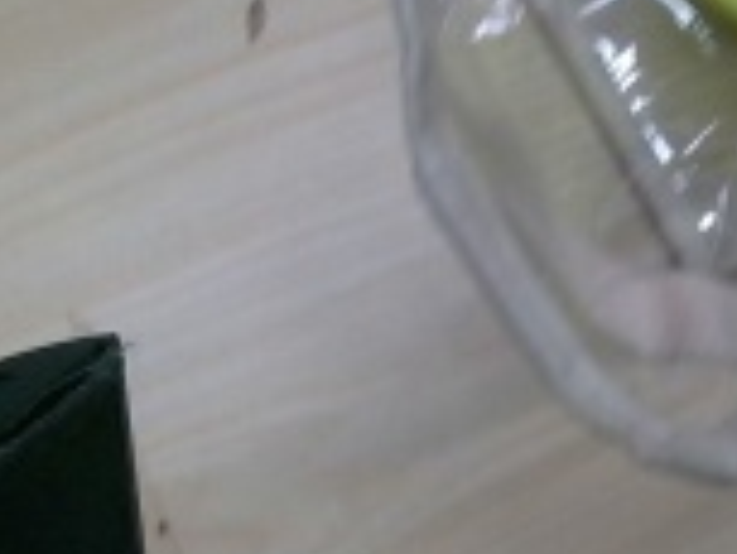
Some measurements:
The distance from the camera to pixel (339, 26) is 32.6 centimetres.
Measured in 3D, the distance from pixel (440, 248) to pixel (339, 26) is 7.7 centimetres.
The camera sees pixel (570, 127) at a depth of 30.3 centimetres.
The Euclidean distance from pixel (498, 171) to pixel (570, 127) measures 2.5 centimetres.
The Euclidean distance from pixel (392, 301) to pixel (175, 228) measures 6.8 centimetres.
